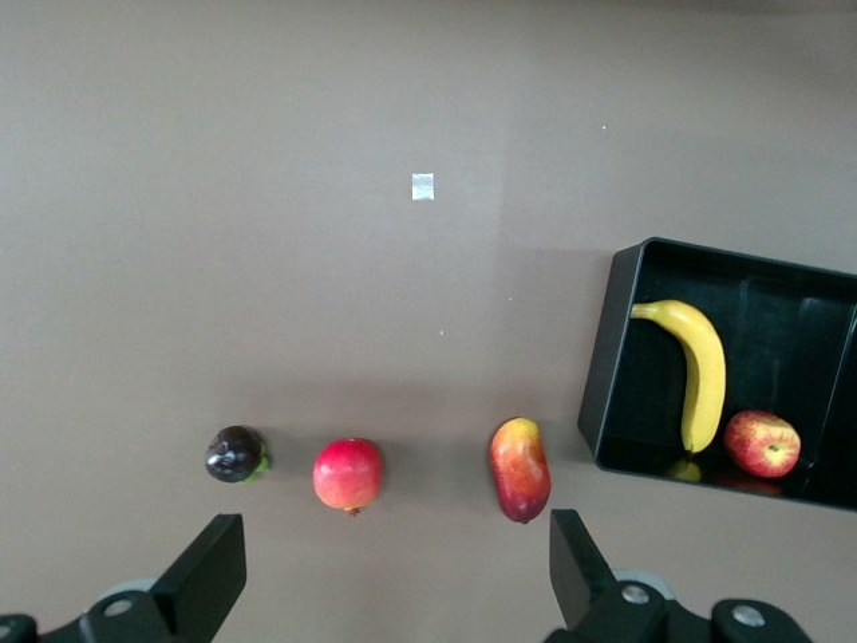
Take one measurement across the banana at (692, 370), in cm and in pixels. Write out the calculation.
True size ~ 16.0 cm
Edges: (664, 300), (716, 428)
Apparent size = sqrt((716 - 664)**2 + (428 - 300)**2) = 138 px
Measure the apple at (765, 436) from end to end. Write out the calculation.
True size ~ 7.2 cm
Edges: (747, 473), (776, 415)
Apparent size = sqrt((776 - 747)**2 + (473 - 415)**2) = 65 px
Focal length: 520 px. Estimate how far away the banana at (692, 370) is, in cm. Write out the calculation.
Distance from the camera = focal length * true size / apparent size = 520 * 16.0 / 138 = 60.3 cm
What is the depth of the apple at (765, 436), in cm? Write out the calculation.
Distance from the camera = focal length * true size / apparent size = 520 * 7.2 / 65 = 57.6 cm
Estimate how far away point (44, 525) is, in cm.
62.9
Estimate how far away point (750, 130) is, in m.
0.583
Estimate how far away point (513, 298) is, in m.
0.603
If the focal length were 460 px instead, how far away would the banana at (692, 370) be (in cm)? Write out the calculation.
Distance from the camera = focal length * true size / apparent size = 460 * 16.0 / 138 = 53.3 cm
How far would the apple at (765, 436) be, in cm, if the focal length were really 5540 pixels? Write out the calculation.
Distance from the camera = focal length * true size / apparent size = 5540 * 7.2 / 65 = 613.7 cm
